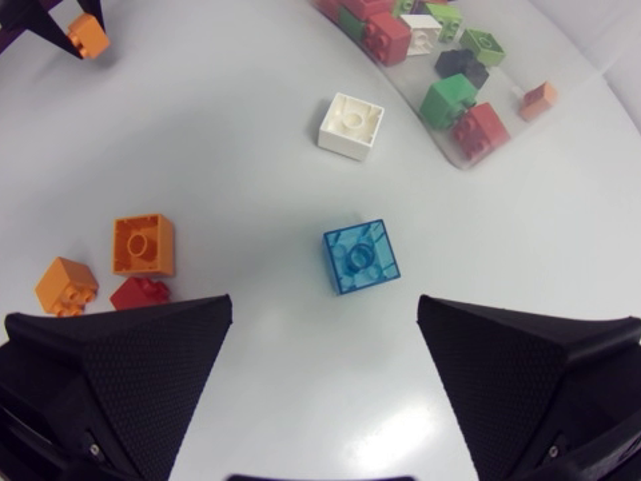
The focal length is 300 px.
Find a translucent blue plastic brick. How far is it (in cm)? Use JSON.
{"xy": [359, 251], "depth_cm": 15.1}
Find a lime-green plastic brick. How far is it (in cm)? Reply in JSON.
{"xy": [445, 12], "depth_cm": 12.0}
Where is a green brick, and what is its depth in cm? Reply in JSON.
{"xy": [452, 94], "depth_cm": 15.8}
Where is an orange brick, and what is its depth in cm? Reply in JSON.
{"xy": [78, 285], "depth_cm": 12.9}
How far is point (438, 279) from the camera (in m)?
0.171
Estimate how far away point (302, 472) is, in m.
0.131
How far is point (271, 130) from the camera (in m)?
0.190
